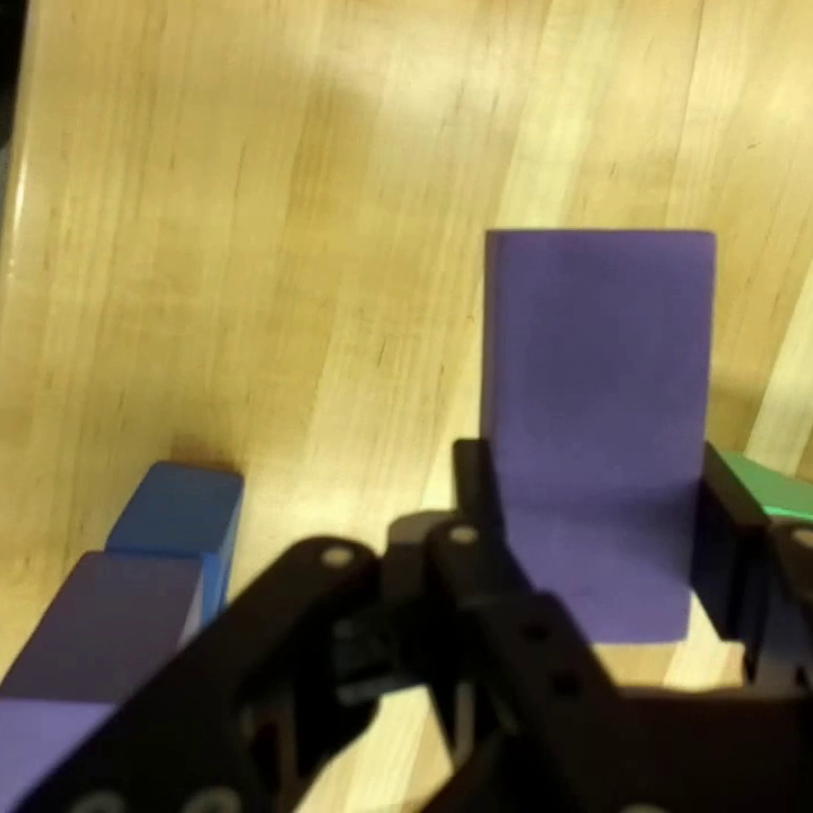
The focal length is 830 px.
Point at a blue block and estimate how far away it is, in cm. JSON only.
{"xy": [180, 515], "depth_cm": 28.5}
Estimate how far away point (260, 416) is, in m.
0.333
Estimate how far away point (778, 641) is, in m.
0.117
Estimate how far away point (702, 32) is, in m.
0.317
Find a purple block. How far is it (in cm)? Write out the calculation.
Position in the image: (601, 295)
Edges: (482, 431), (702, 439)
Span in pixels = sqrt((702 - 482)**2 + (439 - 431)**2) = 220 px
Physical span ~ 4.0 cm
Depth = focal length * physical span / span in pixels = 830 * 4.0 / 220 = 15.1 cm
